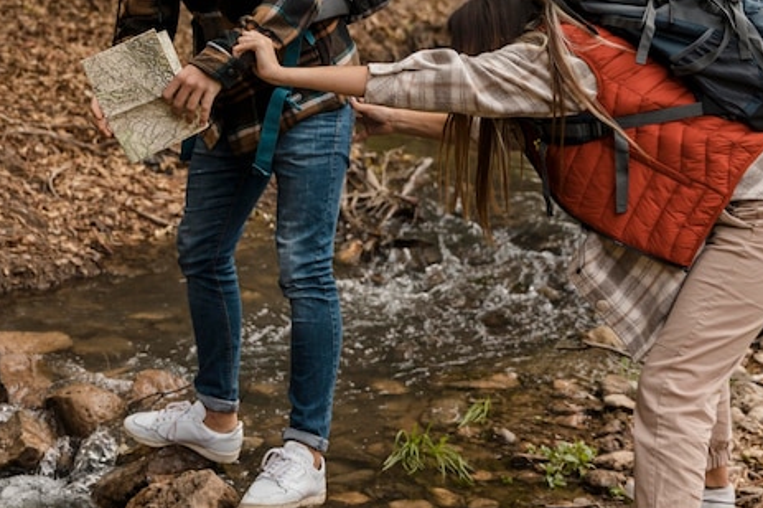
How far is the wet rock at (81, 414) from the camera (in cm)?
418.6
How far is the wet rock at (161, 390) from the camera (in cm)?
447.3
